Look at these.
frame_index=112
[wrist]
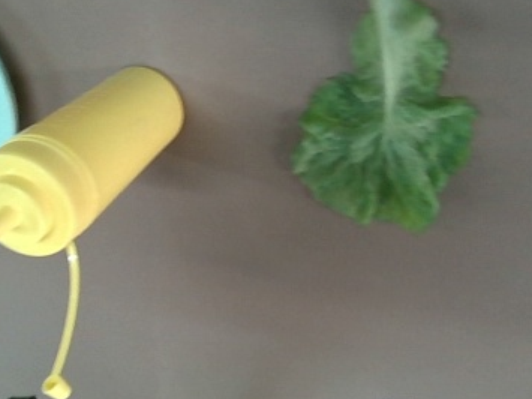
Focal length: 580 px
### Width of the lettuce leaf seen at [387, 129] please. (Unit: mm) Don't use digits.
One hundred seven millimetres.

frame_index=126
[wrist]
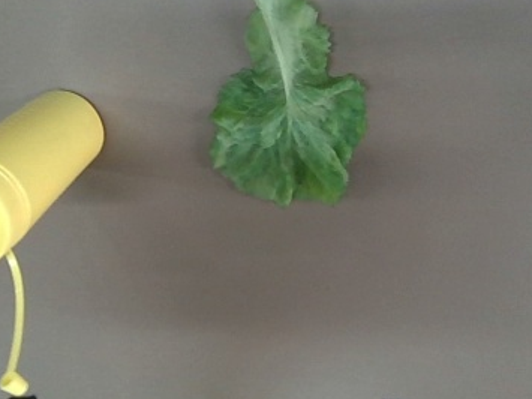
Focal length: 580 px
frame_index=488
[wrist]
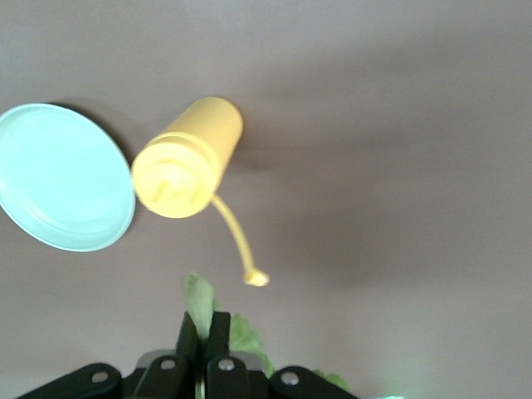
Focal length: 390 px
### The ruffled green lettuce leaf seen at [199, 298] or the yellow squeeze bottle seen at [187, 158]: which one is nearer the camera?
The ruffled green lettuce leaf.

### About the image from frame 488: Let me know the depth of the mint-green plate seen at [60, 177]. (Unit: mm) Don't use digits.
Four hundred ninety-eight millimetres.

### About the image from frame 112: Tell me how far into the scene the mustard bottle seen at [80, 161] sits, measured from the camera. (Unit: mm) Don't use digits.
Three hundred eight millimetres.

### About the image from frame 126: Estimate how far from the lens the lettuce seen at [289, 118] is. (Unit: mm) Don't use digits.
Four hundred twenty-eight millimetres.

